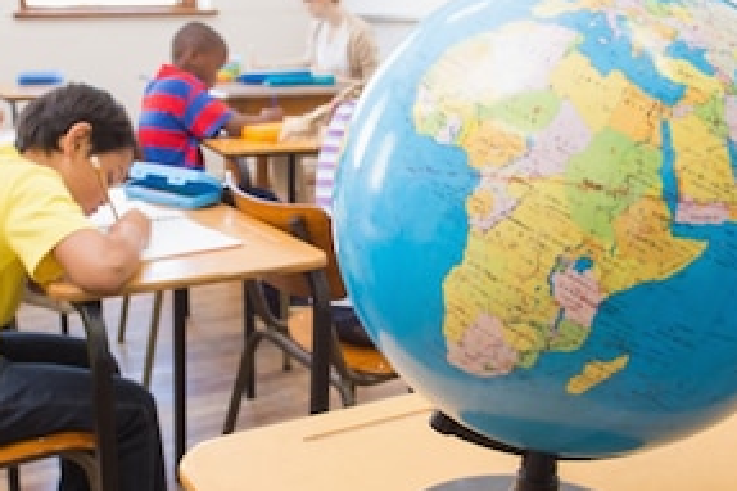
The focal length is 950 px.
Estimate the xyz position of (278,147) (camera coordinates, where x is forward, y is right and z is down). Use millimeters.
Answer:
(2959, -285, -308)

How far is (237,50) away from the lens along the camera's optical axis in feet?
19.4

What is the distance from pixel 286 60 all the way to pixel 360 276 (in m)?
5.34

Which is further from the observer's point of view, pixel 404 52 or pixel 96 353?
pixel 96 353

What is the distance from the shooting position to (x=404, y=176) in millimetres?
604

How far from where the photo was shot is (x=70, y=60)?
5339 mm

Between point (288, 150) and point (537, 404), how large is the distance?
2.41m

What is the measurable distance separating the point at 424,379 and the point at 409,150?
16 centimetres

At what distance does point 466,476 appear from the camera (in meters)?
0.89

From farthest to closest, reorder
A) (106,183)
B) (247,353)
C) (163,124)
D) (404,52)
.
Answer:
1. (163,124)
2. (247,353)
3. (106,183)
4. (404,52)

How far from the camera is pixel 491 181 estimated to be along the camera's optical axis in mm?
568

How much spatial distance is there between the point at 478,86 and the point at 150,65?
5.28 metres

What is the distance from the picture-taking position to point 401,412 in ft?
3.35

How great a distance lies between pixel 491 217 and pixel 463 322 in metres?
0.07

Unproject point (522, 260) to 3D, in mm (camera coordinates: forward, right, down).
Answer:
(563, 88, 8)

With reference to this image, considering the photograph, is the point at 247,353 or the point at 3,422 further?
the point at 247,353

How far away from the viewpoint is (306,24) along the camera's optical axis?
608cm

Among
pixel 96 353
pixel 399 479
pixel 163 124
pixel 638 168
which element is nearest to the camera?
pixel 638 168

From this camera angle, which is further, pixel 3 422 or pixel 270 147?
pixel 270 147

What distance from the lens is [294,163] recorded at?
334 centimetres

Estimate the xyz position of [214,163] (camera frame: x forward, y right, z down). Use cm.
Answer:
(577, -95, -51)

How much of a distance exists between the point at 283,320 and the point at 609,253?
166 cm

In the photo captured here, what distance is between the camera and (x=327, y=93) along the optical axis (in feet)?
13.7
